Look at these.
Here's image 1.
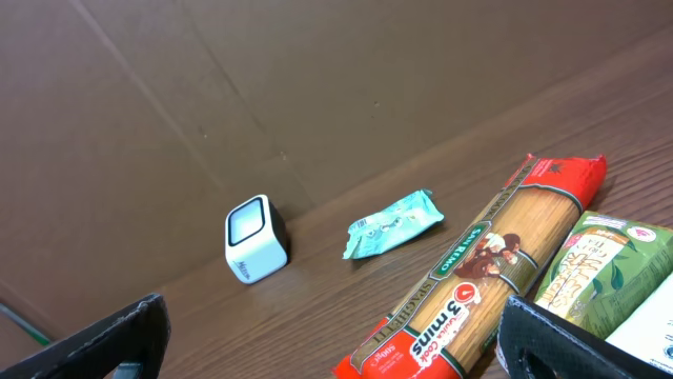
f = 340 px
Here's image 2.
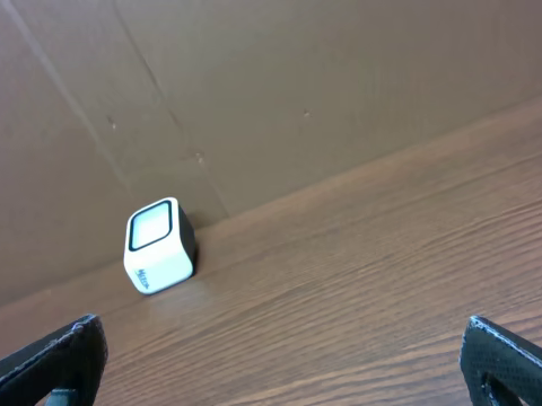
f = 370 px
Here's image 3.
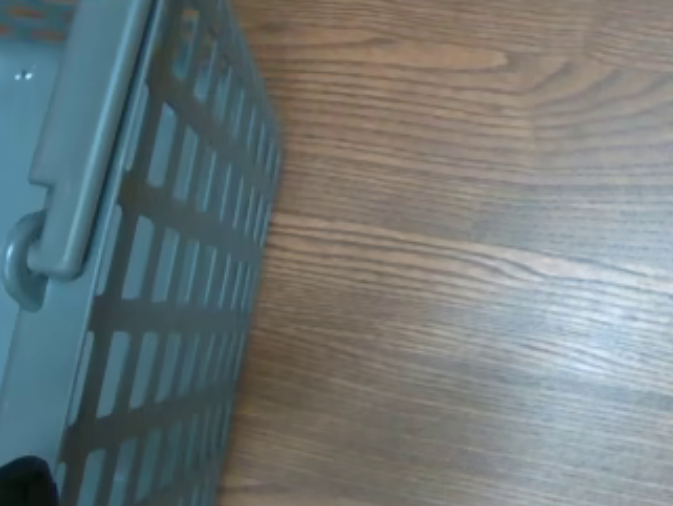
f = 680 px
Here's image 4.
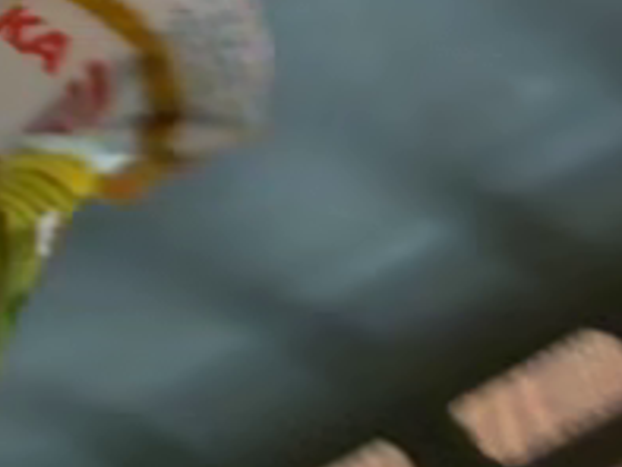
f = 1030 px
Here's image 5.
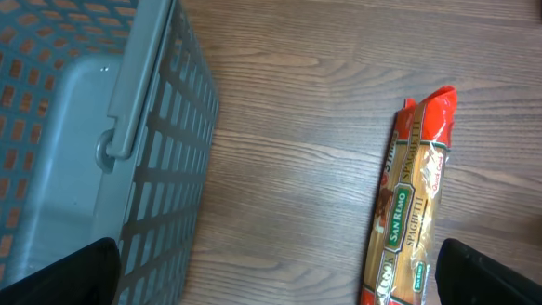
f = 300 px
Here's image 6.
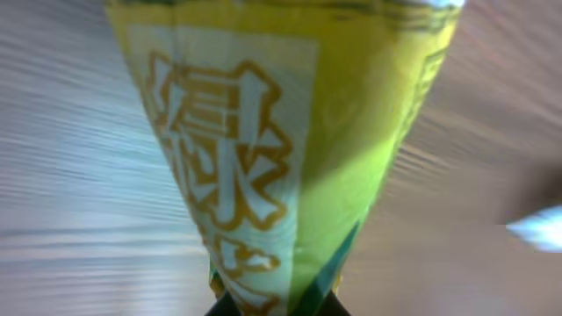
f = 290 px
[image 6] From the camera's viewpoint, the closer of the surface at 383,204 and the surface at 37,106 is the surface at 37,106.
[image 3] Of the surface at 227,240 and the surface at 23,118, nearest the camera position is the surface at 227,240.
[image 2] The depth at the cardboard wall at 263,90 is 58 cm.
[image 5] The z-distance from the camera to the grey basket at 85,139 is 44 cm.
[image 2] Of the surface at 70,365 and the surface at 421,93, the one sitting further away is the surface at 421,93.
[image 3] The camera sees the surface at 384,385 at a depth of 41 cm.
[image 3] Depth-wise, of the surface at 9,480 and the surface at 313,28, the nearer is the surface at 9,480.
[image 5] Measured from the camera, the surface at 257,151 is 42 cm away.
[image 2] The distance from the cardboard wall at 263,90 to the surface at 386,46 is 20 cm.
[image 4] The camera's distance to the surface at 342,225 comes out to 17 cm.
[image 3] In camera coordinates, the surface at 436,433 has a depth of 40 cm.
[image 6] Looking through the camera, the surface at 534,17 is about 13 cm away.
